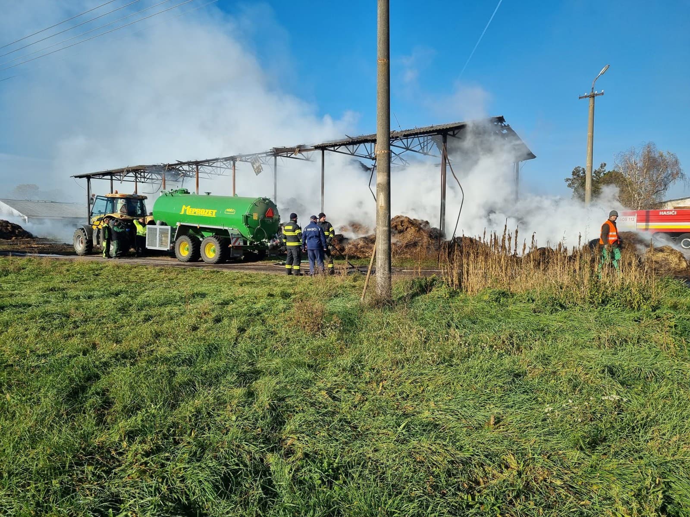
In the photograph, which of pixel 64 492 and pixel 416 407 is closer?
pixel 64 492

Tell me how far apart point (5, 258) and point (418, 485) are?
14755 millimetres

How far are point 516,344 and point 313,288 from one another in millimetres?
4057

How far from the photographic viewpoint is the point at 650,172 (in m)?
32.8

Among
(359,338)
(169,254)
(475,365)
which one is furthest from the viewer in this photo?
(169,254)

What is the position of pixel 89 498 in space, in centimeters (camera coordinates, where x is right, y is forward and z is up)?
(-134, 226, -126)

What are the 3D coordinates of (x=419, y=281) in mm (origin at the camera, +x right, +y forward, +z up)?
(1275, 7379, -403)

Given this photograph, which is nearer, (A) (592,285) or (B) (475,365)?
(B) (475,365)

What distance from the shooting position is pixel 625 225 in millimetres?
19344

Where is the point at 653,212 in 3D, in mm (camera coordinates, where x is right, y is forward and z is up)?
(13340, 18594, 1983)

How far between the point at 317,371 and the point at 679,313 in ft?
15.4

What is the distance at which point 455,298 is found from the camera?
21.7ft

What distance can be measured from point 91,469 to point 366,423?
1.69m

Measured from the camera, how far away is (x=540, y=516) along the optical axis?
2203 mm

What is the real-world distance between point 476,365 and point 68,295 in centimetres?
677

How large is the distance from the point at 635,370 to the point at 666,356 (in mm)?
569

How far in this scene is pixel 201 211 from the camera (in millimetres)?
14648

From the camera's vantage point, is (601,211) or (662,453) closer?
(662,453)

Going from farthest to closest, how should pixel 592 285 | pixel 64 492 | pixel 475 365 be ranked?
pixel 592 285 > pixel 475 365 > pixel 64 492

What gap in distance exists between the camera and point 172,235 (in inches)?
600

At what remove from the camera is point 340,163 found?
2505cm

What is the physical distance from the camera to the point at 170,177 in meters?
27.1

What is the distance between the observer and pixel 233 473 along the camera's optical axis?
2.52 m
